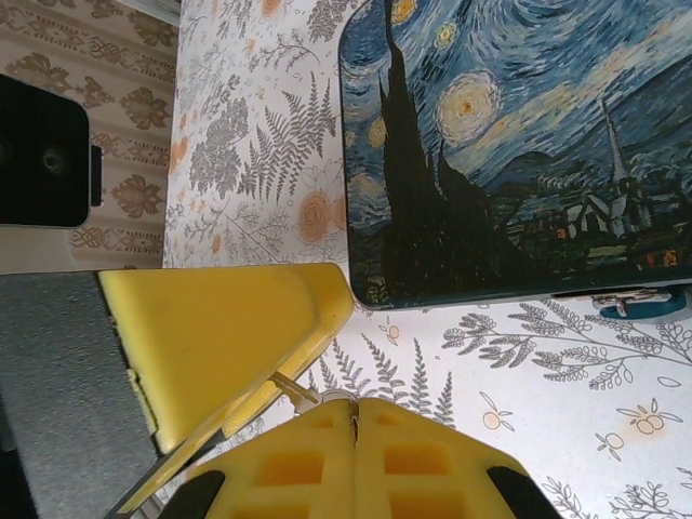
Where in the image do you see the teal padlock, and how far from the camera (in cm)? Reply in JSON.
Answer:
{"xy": [649, 306], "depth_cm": 13.2}

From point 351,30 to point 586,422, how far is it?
189mm

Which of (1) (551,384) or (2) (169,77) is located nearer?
(1) (551,384)

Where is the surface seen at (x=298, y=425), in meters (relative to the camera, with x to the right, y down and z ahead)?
(-0.009, 0.031, 0.078)

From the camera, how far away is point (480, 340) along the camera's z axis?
0.207 m

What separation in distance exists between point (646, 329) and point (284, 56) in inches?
13.56

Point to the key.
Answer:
(311, 395)

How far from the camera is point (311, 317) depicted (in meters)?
0.090

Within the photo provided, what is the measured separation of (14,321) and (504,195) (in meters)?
0.120

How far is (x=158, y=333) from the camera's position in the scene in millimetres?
74

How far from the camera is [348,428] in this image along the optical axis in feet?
0.251

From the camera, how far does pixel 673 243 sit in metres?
0.090

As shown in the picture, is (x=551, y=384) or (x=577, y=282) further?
(x=551, y=384)

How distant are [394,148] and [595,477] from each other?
15.0 centimetres

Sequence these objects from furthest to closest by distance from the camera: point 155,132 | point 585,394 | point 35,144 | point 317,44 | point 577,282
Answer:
point 155,132 → point 317,44 → point 585,394 → point 35,144 → point 577,282

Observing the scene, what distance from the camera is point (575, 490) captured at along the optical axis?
0.554ft

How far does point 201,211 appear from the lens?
1.619 ft

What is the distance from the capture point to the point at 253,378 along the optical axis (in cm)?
8.0

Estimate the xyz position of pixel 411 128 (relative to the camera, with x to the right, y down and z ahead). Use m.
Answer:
(0.022, -0.047, 0.151)

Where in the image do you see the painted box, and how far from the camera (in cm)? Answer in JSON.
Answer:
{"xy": [519, 142], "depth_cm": 11.9}
